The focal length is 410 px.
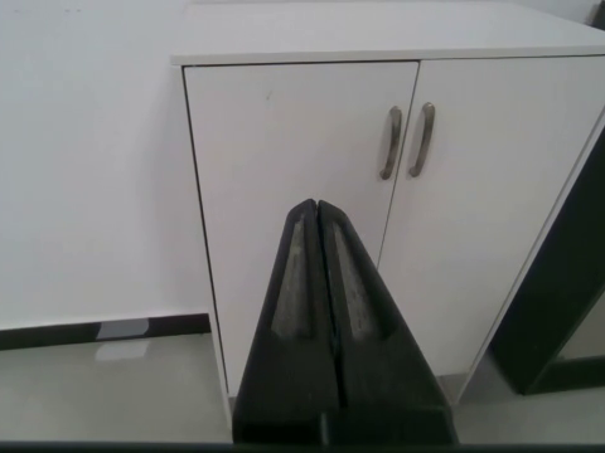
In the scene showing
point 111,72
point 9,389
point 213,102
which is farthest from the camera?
point 9,389

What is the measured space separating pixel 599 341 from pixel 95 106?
0.95 metres

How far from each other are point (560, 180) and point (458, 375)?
1.409 ft

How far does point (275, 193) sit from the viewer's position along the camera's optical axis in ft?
1.52

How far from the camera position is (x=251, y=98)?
15.50 inches

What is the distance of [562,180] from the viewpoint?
1.726 feet

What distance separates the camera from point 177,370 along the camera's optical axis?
857mm

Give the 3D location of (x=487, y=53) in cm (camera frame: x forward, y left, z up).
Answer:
(40.8, -18.0, 16.9)

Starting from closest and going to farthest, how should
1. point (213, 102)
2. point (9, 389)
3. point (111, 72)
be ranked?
1. point (213, 102)
2. point (111, 72)
3. point (9, 389)

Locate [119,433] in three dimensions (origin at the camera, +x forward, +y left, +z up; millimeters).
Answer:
(746, 346, -391)

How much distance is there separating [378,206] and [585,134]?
252mm

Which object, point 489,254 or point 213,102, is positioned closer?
point 213,102

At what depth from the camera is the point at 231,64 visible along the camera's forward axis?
371mm

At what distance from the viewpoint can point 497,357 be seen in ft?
3.03

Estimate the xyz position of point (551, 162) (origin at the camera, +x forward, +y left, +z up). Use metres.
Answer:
(0.508, -0.301, 0.077)

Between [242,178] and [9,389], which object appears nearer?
[242,178]

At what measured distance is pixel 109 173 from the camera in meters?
0.66

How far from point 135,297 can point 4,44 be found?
0.51 m

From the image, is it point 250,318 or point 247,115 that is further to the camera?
point 250,318

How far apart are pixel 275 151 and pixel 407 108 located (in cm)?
14.4

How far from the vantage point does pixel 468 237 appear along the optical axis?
56.2 centimetres

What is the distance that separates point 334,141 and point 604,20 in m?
0.52

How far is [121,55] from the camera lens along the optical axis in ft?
1.84
